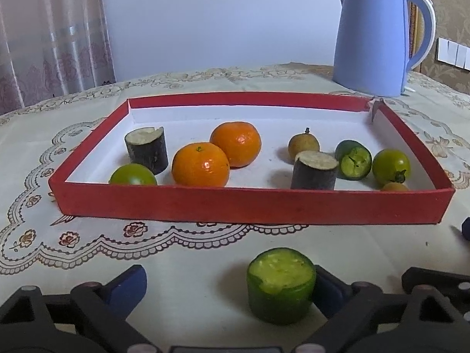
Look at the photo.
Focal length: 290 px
Question: To list the cut green fruit at x=280, y=277 after the blue kettle when naming things across the image from one edge to the other, which edge, left or right, do you begin at?
Answer: right

Question: Seen through the back of a slide of this image, which side holds the blue kettle, right or left?
Answer: left

Question: To centre the red tray at x=79, y=186 by extending the frame, which side should I extend, right or left?
Answer: left

Question: If a depth image from this camera shows near things brighter, would the cut green fruit at x=280, y=277 appear darker than the blue kettle?
Answer: no

Question: Sweeping upward from the bottom border of the picture, would the blue kettle be reached after the cut green fruit at x=280, y=277?
Answer: yes

